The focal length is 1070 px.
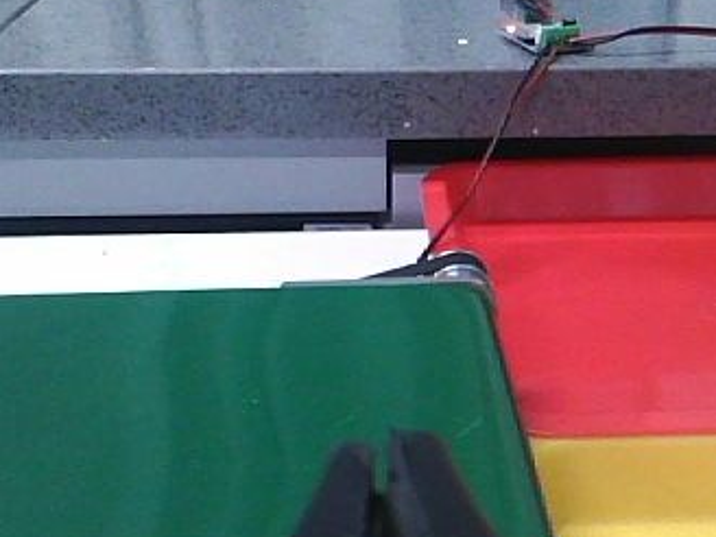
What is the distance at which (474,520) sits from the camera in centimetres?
9.6

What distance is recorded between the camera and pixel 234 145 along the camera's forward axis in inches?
22.64

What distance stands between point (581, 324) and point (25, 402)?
26.0cm

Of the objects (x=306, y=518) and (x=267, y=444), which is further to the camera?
(x=267, y=444)

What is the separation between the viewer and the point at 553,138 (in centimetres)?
56.3

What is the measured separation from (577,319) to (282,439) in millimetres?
223

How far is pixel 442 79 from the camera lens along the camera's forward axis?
545 millimetres

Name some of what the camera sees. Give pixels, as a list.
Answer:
- wire (703, 31)

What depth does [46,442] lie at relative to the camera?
0.314 meters

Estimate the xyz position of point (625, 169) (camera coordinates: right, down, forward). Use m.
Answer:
(0.145, -0.054, 0.573)

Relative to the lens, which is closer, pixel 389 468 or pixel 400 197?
pixel 389 468

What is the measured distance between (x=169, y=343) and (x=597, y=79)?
11.32 inches

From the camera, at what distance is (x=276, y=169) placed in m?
0.585

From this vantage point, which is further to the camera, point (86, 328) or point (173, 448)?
point (86, 328)

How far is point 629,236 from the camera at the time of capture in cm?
56.9

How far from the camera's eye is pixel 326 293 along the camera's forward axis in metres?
0.385

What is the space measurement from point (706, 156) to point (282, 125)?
0.752 feet

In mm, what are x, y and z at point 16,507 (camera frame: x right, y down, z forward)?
(-90, 63, 289)
